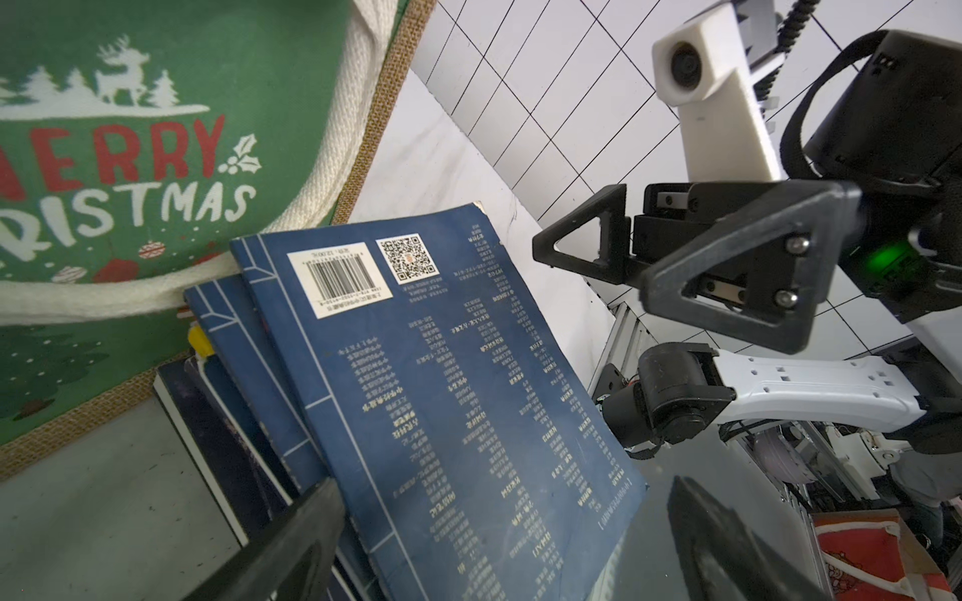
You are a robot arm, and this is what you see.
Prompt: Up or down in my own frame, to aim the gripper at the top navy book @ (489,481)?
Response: down

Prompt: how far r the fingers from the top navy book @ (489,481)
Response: 51 millimetres

